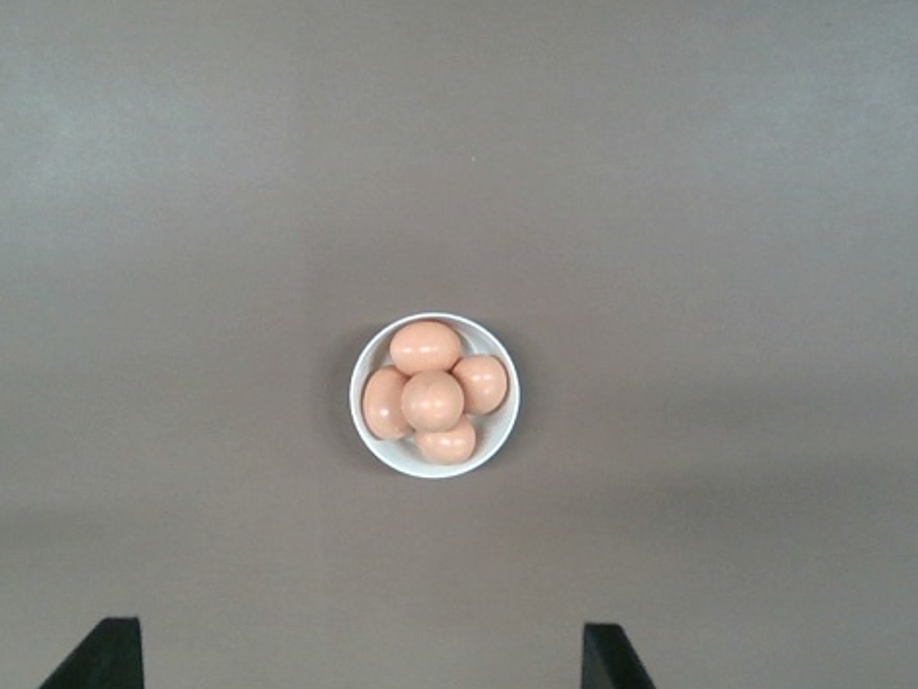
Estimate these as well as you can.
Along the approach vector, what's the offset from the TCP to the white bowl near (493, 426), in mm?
Approx. 379 mm.

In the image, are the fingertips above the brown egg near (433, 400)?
No.

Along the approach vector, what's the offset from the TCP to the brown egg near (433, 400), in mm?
Approx. 344 mm.

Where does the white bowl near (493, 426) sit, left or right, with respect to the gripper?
Right, judging by the image.

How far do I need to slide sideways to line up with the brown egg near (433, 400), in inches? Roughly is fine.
Just about 1 in to the right.

